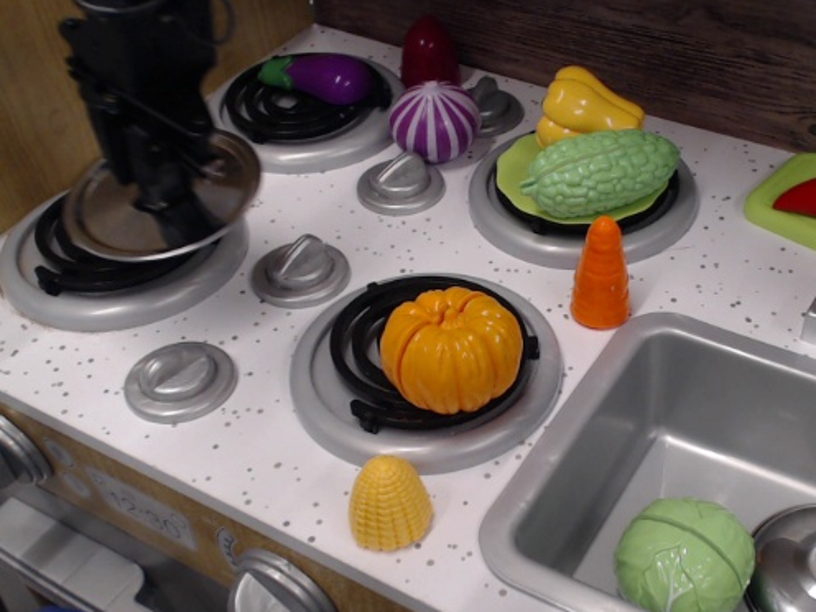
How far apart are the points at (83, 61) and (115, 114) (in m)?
0.032
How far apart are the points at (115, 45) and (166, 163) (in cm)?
5.7
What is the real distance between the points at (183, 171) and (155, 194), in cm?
1.9
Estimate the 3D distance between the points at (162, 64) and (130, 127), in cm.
5.6
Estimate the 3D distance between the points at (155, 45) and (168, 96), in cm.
2.2
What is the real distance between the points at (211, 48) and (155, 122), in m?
0.042
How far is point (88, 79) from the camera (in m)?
0.460
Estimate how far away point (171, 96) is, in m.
0.440
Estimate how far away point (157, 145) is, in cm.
44.6
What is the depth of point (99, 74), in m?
0.445
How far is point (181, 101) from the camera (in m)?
0.439
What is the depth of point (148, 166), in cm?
45.7
